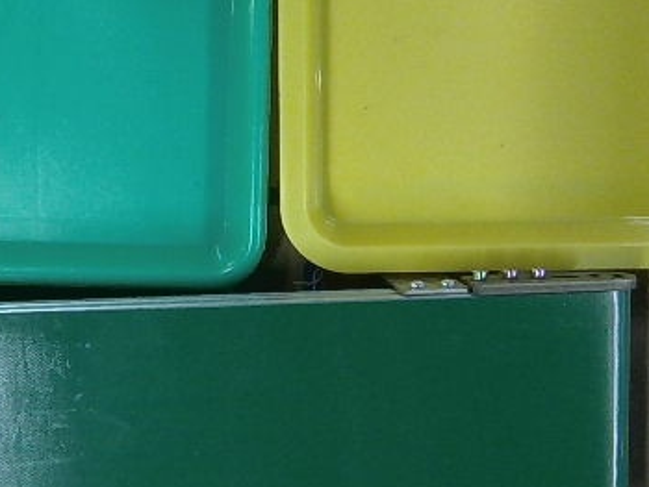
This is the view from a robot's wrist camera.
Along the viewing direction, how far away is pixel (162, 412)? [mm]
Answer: 418 millimetres
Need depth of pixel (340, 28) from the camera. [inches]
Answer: 18.6 inches
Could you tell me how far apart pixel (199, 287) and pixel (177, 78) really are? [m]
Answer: 0.116 metres
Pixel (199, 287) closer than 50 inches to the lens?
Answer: yes
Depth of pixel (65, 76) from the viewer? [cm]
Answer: 46.0 centimetres
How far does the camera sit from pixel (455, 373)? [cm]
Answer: 43.1 centimetres
